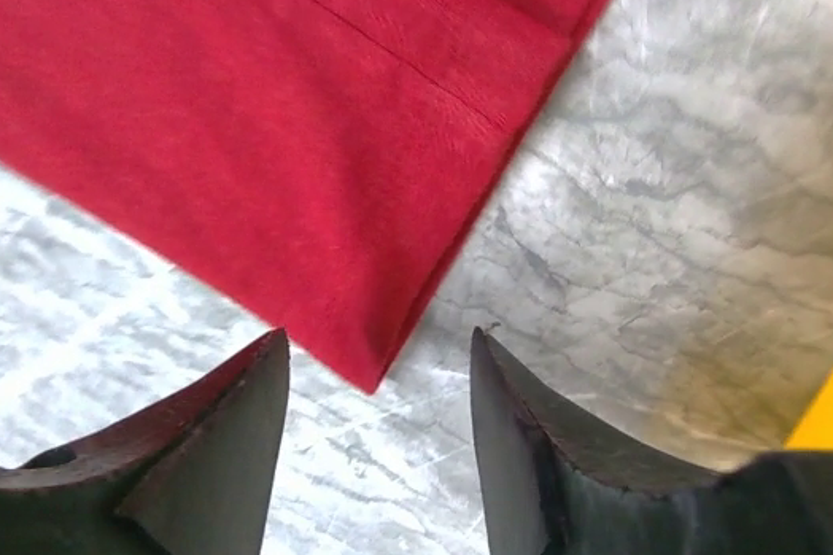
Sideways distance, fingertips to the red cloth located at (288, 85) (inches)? Left by 0.9 inches.
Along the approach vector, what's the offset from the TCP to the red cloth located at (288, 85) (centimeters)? 5.4 centimeters.
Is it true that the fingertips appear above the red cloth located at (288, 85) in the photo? No.
